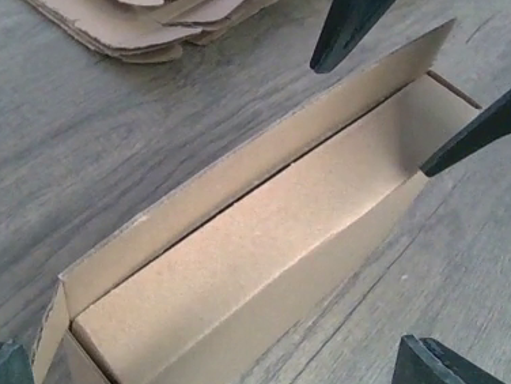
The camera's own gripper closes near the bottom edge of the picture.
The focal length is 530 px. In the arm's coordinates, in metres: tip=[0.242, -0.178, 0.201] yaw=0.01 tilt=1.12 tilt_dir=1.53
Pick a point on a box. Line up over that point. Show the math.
Box: pixel (175, 304)
Going straight down, the gripper lands: below the picture
Error right in the picture ≈ -0.006 m
Error up in the picture ≈ 0.039 m
Picture right, in the arm's axes = (cos(yaw), sin(yaw)) = (cos(0.01), sin(0.01)) = (1.000, 0.010)
Picture up, in the arm's axes = (-sin(yaw), cos(yaw)) = (-0.010, 1.000)
Move = error right * picture right + error up * picture up = -0.006 * (1.000, 0.010) + 0.039 * (-0.010, 1.000) = (-0.006, 0.039) m
New position = tip + move = (0.242, -0.178) + (-0.006, 0.039) = (0.236, -0.139) m
Length of the move = sqrt((-0.006)^2 + 0.039^2) = 0.039 m
Lined up already (within 0.02 m)? 0.039 >= 0.02, so no
